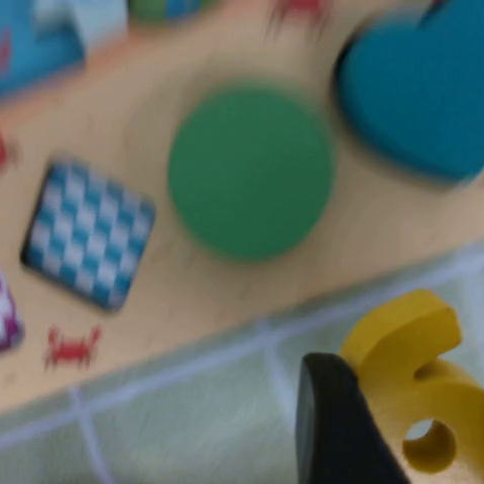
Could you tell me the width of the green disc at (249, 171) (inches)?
~1.3 inches.
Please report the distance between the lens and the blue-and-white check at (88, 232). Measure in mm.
~133 millimeters.
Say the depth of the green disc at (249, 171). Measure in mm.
~122 millimeters.
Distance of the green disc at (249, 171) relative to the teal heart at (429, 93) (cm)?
~3.7 centimeters.
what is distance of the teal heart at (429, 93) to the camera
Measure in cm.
~11.8 centimeters.
